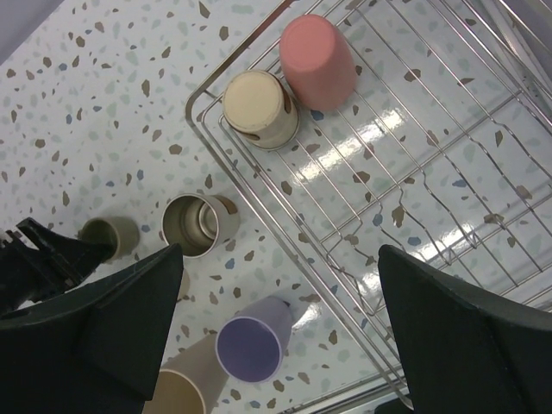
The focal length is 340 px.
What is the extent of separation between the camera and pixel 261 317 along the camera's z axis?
37.5cm

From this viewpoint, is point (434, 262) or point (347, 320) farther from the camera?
point (347, 320)

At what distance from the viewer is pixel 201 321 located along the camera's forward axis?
1.656 feet

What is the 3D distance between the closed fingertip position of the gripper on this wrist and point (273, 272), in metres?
0.328

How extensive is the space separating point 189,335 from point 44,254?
0.227m

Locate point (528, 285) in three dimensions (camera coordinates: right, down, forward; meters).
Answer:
(0.287, 0.085, 0.392)

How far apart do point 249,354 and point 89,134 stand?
41.3 centimetres

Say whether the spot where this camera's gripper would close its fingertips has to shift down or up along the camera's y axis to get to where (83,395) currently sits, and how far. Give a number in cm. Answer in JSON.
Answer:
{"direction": "down", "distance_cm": 2.5}

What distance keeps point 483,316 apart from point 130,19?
58.6cm

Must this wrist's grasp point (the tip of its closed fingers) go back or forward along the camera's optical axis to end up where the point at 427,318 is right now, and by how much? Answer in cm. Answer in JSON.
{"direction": "back", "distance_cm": 5.3}

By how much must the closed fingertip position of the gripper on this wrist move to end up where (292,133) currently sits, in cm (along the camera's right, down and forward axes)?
(1.3, -11.3, 26.0)

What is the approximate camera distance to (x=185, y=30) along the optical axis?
47.4cm

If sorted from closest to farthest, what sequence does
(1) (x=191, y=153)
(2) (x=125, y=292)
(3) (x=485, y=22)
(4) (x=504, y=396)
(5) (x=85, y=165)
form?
(4) (x=504, y=396) < (2) (x=125, y=292) < (3) (x=485, y=22) < (1) (x=191, y=153) < (5) (x=85, y=165)

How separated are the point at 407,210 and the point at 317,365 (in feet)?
0.796

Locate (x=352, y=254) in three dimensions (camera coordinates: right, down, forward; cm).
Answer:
(9.0, 5.5, 44.2)

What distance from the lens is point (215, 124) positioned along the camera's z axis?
1.559 ft

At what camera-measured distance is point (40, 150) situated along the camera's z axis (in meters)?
0.554

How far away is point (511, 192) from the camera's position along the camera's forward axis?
390mm

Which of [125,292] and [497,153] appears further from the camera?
[497,153]

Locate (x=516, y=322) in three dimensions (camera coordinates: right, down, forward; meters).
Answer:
(0.045, 0.021, 0.064)

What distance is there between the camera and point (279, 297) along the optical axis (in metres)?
0.471

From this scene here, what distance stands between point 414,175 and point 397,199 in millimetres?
36

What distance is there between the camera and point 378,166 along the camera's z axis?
0.425 meters

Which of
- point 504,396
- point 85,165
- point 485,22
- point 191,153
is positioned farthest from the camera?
point 85,165

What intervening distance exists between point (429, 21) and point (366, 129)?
144 millimetres

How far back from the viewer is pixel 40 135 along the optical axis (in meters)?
0.552

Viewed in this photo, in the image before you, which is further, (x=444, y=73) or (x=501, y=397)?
(x=444, y=73)
